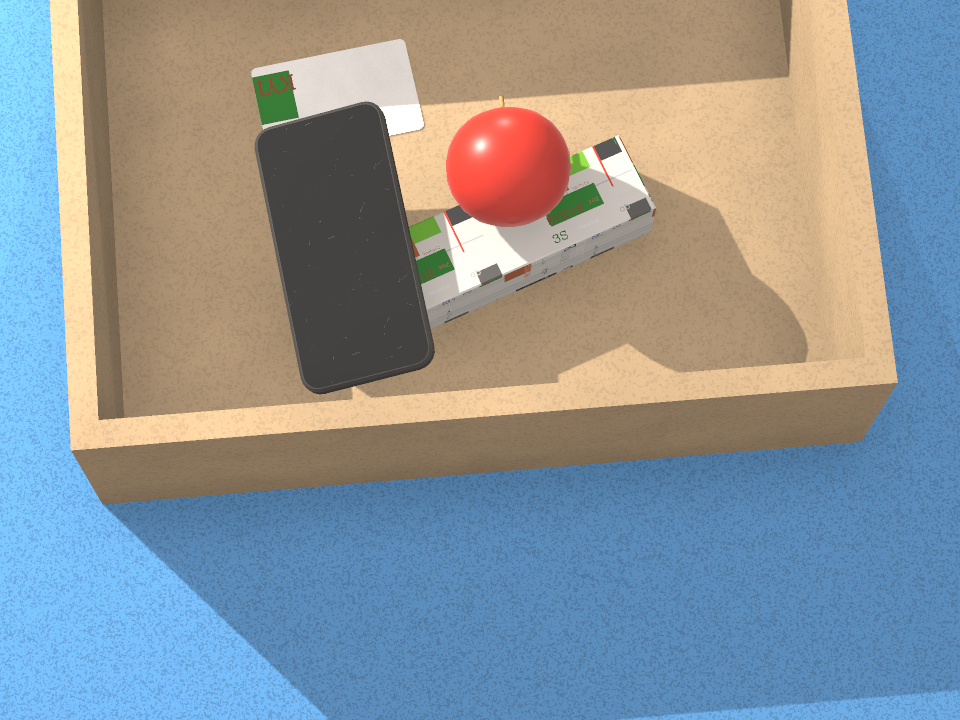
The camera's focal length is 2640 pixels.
- please estimate depth for the phone at <344, 248>
Answer in feet. Format: JSON
- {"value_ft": 4.5}
- The phone at <344, 248> and the card at <341, 86>: distance (feet)? Format: JSON
- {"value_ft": 0.4}
- Can you tell how far the card at <341, 86> is from the camera (feet)? Format: JSON
- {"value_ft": 4.7}
- Measure the surface at <362, 131> to the surface at <841, 392>, straight line. Answer in feet. Format: JSON
- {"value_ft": 0.9}
- the camera and the surface at <664, 107> less than 6 ft apart? Format: JSON
- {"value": true}
- So how far away from us is the surface at <575, 135> in this picture (feet)? Format: JSON
- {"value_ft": 4.7}
- Distance of the surface at <330, 406> relative to the surface at <664, 107> (feet)? Format: JSON
- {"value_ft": 0.9}
